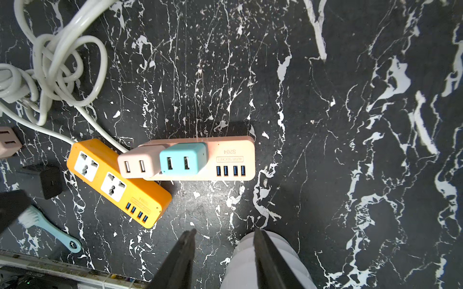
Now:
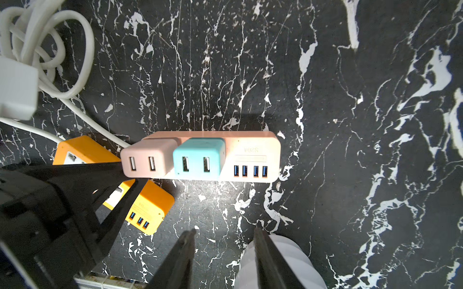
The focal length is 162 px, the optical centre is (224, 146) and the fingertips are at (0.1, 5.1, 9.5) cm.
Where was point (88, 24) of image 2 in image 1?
[103, 46]
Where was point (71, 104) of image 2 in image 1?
[85, 112]
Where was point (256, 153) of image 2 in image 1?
[234, 154]
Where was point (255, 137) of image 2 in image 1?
[233, 141]
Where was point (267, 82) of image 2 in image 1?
[250, 89]
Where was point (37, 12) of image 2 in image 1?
[64, 38]
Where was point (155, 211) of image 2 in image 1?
[153, 205]
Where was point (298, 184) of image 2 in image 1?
[283, 181]
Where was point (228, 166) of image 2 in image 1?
[211, 167]
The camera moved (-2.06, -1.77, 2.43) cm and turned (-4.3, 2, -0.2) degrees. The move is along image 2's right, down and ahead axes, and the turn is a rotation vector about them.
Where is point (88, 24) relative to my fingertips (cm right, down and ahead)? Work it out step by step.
Same point in image 1: (103, 46)
Lens distortion: small
Corrected for the turn = (103, 46) rotated by (4.3, -2, 0.2) degrees = (88, 25)
Parallax in y = 25 - 24 = 1 px, too small to triangulate
Depth ≈ 17.4 cm
Right of the camera ≈ -14.7 cm
Down from the camera ≈ -12.2 cm
From the fingertips = (right, down, depth) - fingertips = (-14.7, -12.2, 17.4) - (0.1, 5.1, 9.5) = (-14.8, -17.3, 7.9) cm
Between the fingers? no
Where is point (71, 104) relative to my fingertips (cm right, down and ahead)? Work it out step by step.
Same point in image 1: (85, 112)
Lens distortion: small
Corrected for the turn = (85, 112) rotated by (4.3, -2, 0.2) degrees = (72, 97)
Parallax in y = 97 - 104 = -7 px, too small to triangulate
Depth ≈ 21.0 cm
Right of the camera ≈ -19.9 cm
Down from the camera ≈ -5.1 cm
From the fingertips = (right, down, depth) - fingertips = (-19.9, -5.1, 21.0) - (0.1, 5.1, 9.5) = (-20.0, -10.2, 11.5) cm
Between the fingers? no
